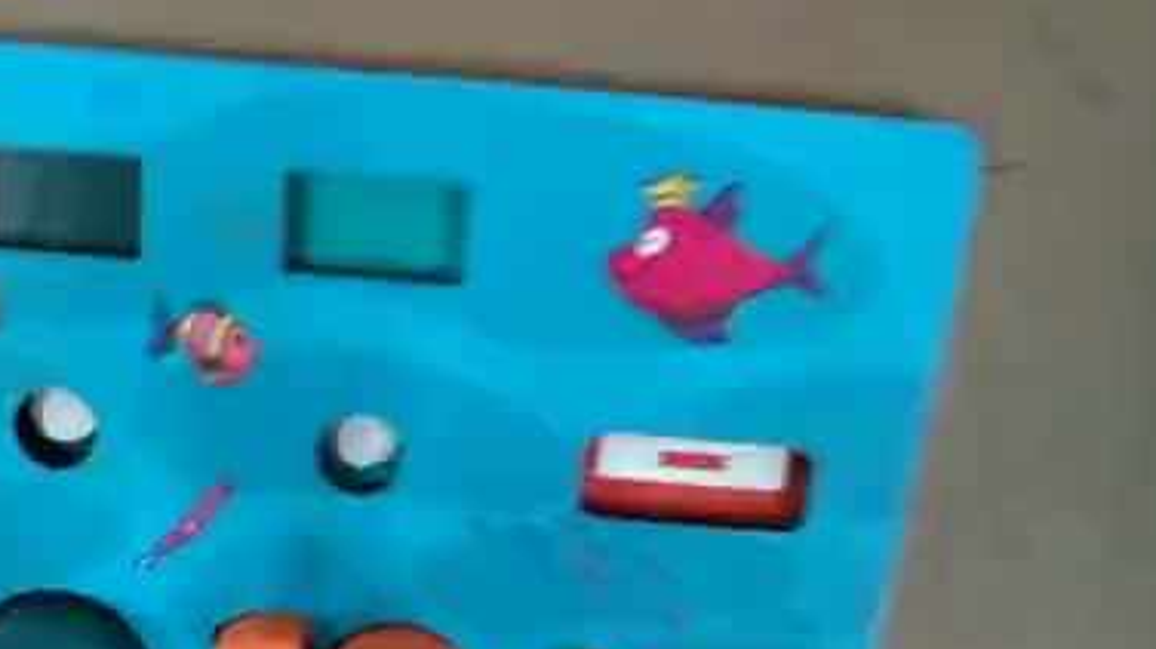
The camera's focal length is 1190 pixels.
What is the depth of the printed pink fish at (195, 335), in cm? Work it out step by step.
Physical span ≈ 1.6 cm
Edge pixels: (156, 318), (254, 362)
Apparent span = √((254 − 156)² + (362 − 318)²) = 107 px
Distance = focal length × physical span ÷ apparent span = 1190 × 1.6 ÷ 107 = 17.8 cm
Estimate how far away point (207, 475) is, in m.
0.190
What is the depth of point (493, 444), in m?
0.186
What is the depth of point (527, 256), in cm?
17.7
